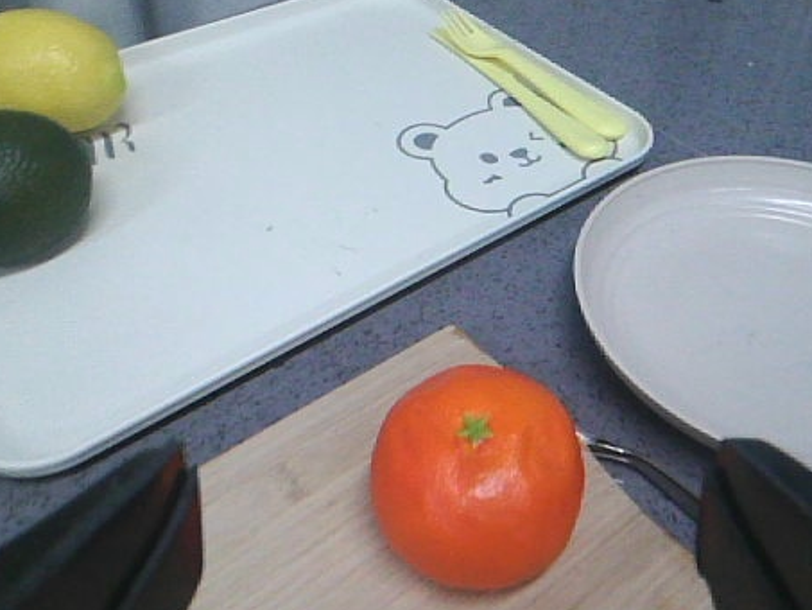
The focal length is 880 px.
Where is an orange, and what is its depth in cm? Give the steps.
Location: (477, 474)
Endpoints: (477, 365), (477, 591)
Apparent span = 591 − 365 = 226 px
True span ≈ 7.1 cm
Depth = focal length × true span ÷ apparent span = 880 × 7.1 ÷ 226 = 27.6 cm
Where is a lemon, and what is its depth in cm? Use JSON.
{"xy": [43, 69], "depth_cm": 44.3}
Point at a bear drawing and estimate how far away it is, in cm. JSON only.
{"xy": [484, 160], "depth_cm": 48.9}
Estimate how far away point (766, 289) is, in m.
0.421
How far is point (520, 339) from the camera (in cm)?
39.6
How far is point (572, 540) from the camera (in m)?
0.306
